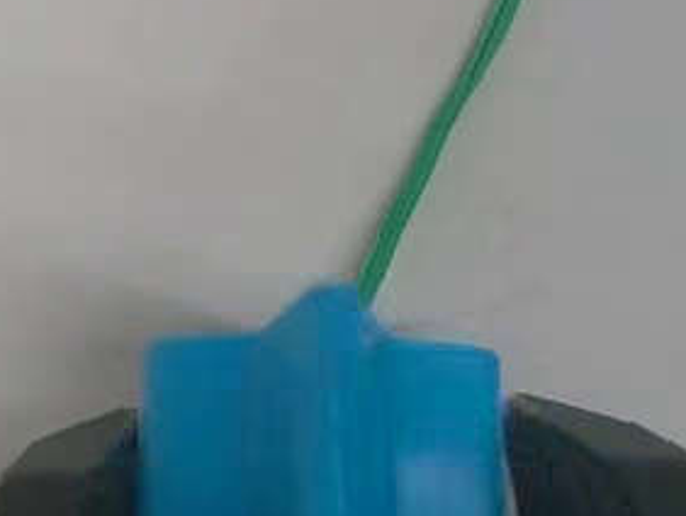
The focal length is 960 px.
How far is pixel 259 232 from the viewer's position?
12.1cm

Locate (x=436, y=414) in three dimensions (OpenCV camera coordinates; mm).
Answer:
(8, 14, 88)

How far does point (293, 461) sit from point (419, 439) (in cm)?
1.4

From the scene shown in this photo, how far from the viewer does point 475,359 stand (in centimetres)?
9.4

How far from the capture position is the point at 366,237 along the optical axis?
0.122 meters

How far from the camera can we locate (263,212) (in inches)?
4.80

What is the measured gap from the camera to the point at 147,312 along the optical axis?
0.390 ft

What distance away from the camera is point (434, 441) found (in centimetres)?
8.7

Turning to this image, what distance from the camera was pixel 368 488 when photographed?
0.080 metres

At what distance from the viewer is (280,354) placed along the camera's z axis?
85 mm

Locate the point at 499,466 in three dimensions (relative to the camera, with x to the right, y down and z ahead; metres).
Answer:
(0.015, 0.020, 0.091)

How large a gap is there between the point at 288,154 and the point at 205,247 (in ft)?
0.052

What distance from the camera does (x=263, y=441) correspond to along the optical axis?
8.3 cm

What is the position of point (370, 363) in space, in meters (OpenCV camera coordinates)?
(0.002, 0.009, 0.085)
